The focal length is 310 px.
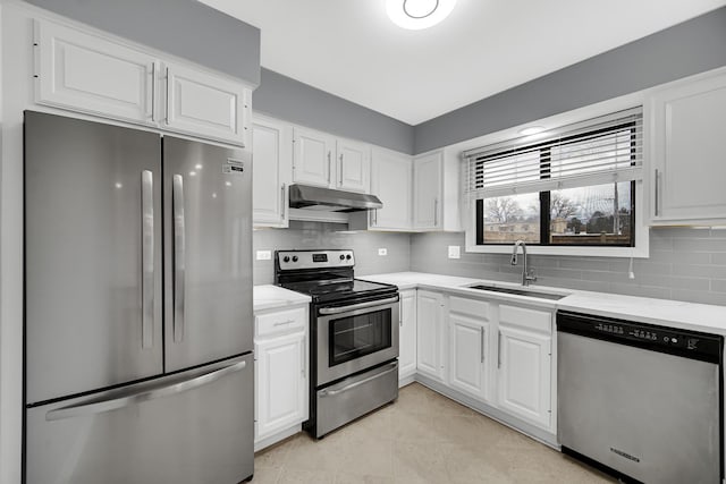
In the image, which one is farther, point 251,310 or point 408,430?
point 408,430

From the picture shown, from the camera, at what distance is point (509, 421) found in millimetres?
2281

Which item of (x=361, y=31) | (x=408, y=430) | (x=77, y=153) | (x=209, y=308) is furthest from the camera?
(x=408, y=430)

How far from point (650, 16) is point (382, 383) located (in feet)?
9.46

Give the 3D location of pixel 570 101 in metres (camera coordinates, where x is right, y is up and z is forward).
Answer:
(1.46, 0.99, 2.19)

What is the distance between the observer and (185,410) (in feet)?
4.97

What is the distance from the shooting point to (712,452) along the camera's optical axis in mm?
1460

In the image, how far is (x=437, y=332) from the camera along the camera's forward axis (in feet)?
8.93

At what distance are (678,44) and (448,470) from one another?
9.17 ft

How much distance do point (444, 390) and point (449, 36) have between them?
270cm

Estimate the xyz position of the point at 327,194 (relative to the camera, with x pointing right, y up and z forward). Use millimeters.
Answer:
(-280, 374, 2439)

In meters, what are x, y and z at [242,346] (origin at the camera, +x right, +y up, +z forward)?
(-0.66, -0.57, 1.71)

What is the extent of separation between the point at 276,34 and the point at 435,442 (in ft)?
9.33

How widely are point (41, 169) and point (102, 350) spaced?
2.51 ft

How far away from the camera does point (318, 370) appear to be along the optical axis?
83.7 inches

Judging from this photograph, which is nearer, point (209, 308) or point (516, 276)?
point (209, 308)

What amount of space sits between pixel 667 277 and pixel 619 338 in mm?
736

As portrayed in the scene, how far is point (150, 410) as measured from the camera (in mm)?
1410

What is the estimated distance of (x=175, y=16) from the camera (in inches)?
63.1

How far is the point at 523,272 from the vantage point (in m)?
2.69

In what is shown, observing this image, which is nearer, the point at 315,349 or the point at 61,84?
the point at 61,84

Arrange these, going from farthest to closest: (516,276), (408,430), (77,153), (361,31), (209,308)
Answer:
(516,276) → (408,430) → (361,31) → (209,308) → (77,153)

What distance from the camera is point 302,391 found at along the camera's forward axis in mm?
2109
